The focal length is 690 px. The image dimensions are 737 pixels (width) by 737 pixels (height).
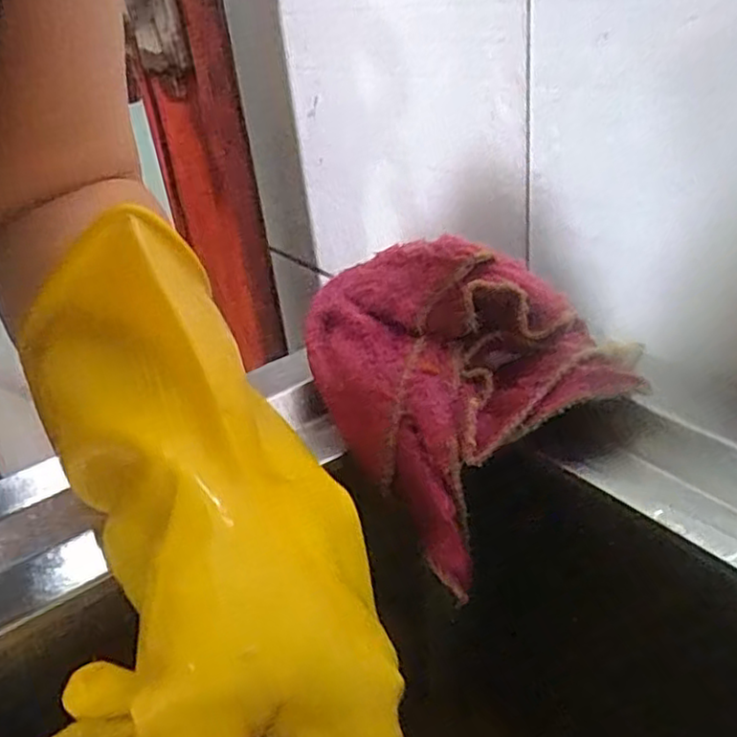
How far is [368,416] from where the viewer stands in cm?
27.0

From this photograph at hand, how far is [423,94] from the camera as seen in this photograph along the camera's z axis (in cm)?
37.2

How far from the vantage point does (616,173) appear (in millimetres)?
294

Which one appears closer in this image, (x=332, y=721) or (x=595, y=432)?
(x=332, y=721)

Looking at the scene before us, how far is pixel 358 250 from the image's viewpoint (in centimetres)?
48.9

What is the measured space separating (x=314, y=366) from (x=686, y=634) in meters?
0.166

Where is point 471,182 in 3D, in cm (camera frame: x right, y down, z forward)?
(5.4, -9.8, 36.6)

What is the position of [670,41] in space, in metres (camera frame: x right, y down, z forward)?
(0.112, -0.121, 0.257)

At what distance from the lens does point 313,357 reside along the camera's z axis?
11.32 inches

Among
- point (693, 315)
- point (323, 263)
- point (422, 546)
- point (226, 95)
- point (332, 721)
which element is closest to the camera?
point (332, 721)

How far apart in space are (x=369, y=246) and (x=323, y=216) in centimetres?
5.8

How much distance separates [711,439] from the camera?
9.73 inches

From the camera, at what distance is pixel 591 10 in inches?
10.86

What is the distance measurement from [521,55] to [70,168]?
20.9 cm

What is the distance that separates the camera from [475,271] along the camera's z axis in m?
0.269

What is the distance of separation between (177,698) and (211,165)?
0.391 metres

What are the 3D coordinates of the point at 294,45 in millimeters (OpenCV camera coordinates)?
(-49, -214, 459)

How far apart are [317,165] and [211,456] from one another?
33.2cm

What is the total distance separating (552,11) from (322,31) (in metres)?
0.181

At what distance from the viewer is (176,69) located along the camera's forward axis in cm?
44.9

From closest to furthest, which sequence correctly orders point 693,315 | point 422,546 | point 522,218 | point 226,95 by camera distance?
point 422,546 → point 693,315 → point 522,218 → point 226,95

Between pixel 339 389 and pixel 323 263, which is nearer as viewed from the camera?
pixel 339 389

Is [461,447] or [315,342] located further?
[315,342]
